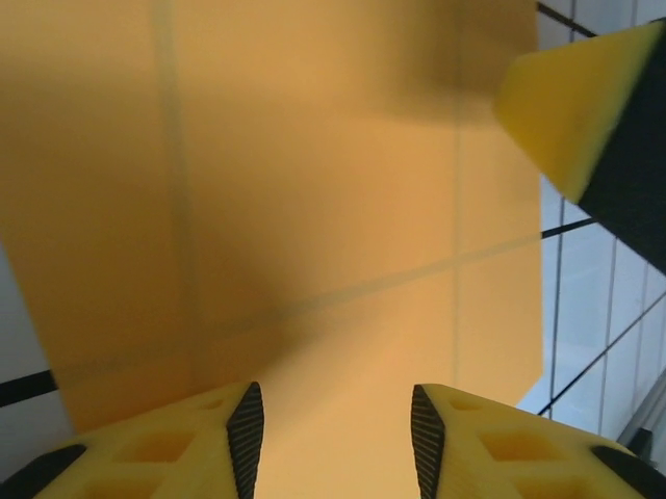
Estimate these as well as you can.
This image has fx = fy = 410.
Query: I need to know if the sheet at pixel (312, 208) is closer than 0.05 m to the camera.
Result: no
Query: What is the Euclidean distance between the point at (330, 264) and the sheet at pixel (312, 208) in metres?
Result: Around 0.016 m, point to point.
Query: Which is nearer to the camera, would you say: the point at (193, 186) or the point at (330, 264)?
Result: The point at (193, 186) is closer.
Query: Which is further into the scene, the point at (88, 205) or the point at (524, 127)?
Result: the point at (524, 127)
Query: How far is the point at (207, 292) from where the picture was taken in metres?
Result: Depth: 0.089 m.
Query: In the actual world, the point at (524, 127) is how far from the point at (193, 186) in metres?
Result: Looks like 0.082 m.
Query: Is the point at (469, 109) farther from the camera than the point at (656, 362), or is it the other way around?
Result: The point at (656, 362).
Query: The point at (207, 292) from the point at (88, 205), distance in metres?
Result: Close to 0.029 m.
